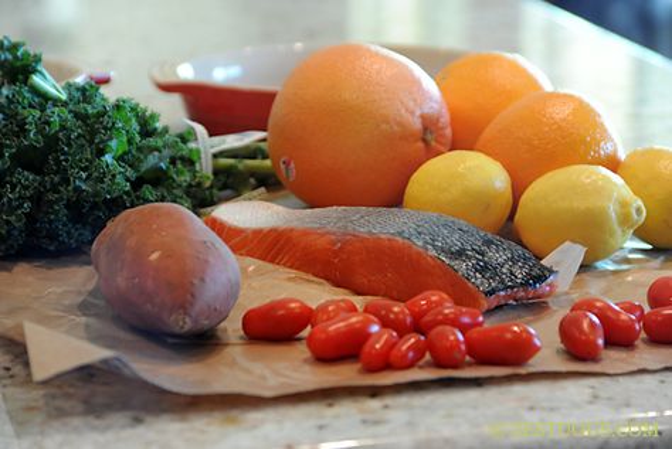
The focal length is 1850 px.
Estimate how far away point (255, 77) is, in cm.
146.1
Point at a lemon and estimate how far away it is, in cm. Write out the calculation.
Location: (579, 211)
Opposite edges: (513, 218), (644, 207)
Size in pixels = √((644 - 513)² + (218 - 207)²) = 131 px
Real size ≈ 7.8 cm
Depth = focal length · real size / size in pixels = 1850 · 7.8 / 131 = 110.2 cm
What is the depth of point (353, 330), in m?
0.95
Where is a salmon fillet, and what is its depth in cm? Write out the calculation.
Location: (386, 252)
Opposite edges: (207, 221), (553, 281)
Size in pixels = √((553 - 207)² + (281 - 221)²) = 351 px
Real size ≈ 20.1 cm
Depth = focal length · real size / size in pixels = 1850 · 20.1 / 351 = 105.9 cm
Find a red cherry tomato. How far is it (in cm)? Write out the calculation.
Location: (342, 336)
Opposite edges: (308, 349), (379, 320)
Size in pixels = √((379 - 308)² + (349 - 320)²) = 77 px
Real size ≈ 3.9 cm
Depth = focal length · real size / size in pixels = 1850 · 3.9 / 77 = 93.7 cm
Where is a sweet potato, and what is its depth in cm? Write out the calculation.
Location: (166, 271)
Opposite edges: (101, 232), (231, 308)
Size in pixels = √((231 - 101)² + (308 - 232)²) = 151 px
Real size ≈ 7.9 cm
Depth = focal length · real size / size in pixels = 1850 · 7.9 / 151 = 96.8 cm
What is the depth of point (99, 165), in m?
1.10
